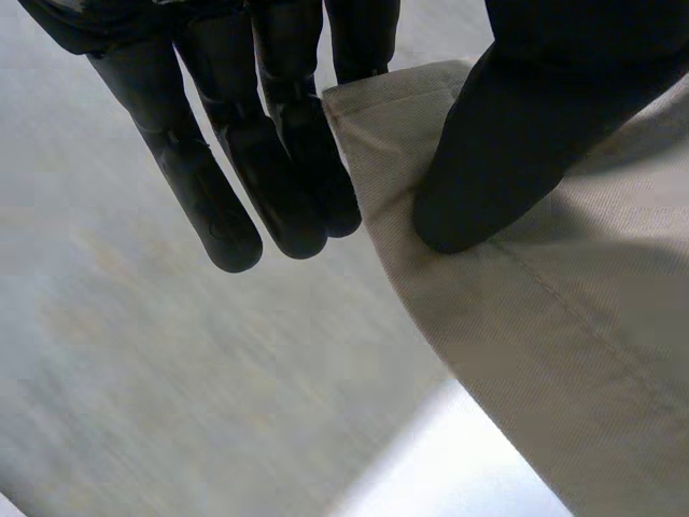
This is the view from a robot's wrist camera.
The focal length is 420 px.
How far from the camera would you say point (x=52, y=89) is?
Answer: about 53.9 cm
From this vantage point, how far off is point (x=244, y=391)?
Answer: about 55.7 cm
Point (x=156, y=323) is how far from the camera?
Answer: about 54.4 cm
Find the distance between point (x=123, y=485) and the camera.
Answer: about 52.4 cm
